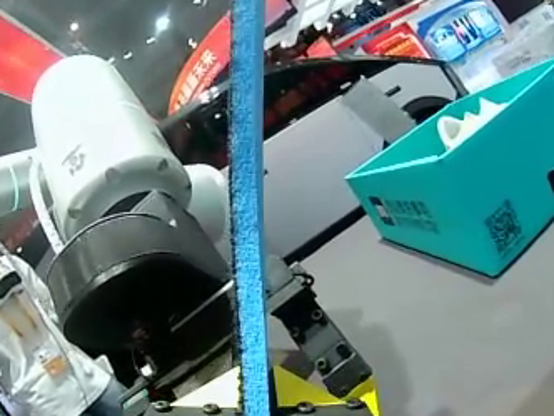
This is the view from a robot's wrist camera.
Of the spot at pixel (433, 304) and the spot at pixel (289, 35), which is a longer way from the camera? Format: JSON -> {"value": "spot at pixel (289, 35)"}
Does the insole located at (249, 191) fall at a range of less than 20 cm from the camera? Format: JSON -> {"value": true}
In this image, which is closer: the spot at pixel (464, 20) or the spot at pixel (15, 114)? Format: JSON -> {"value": "spot at pixel (15, 114)"}
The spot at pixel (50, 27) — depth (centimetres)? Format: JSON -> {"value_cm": 408}
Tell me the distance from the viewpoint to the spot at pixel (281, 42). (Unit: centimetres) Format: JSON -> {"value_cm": 632}
